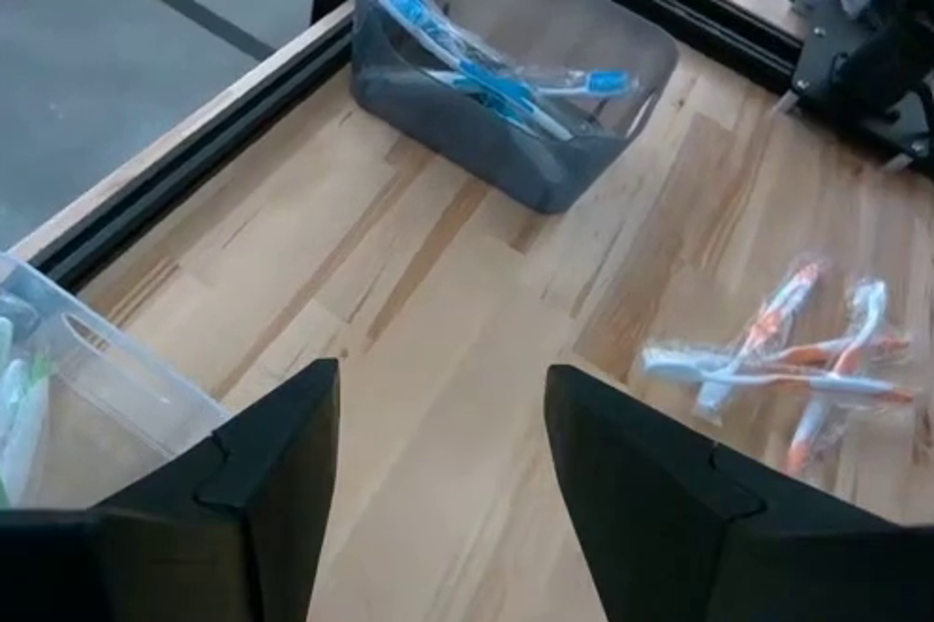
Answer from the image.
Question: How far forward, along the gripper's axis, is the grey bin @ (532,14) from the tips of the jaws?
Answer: Approx. 421 mm

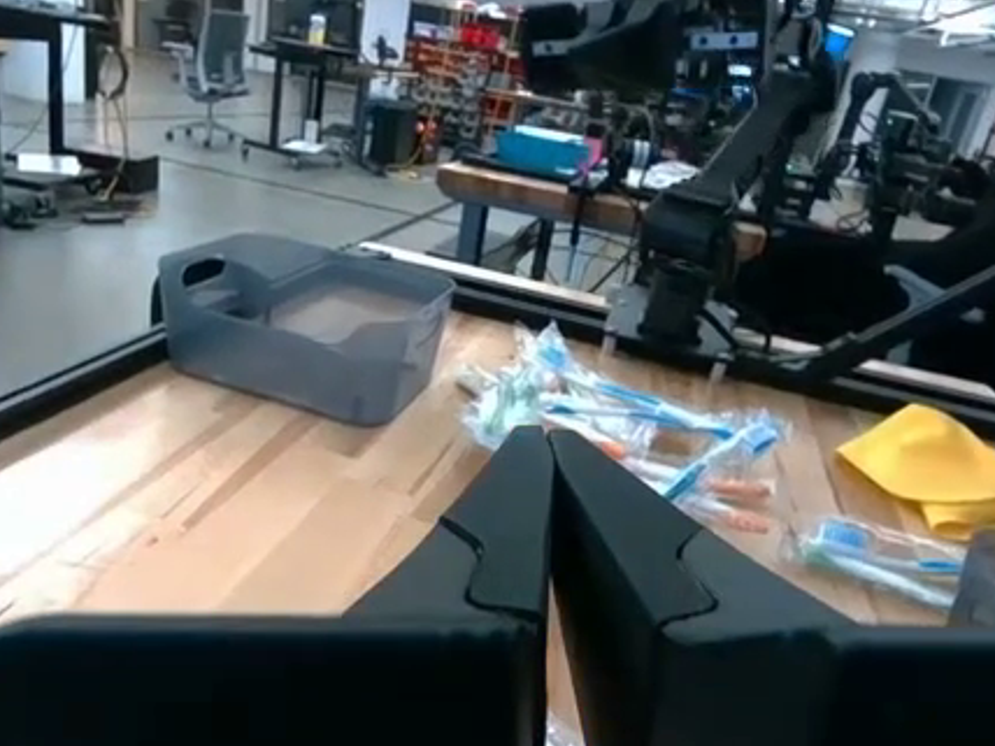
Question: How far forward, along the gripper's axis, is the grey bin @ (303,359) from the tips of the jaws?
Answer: Approx. 386 mm

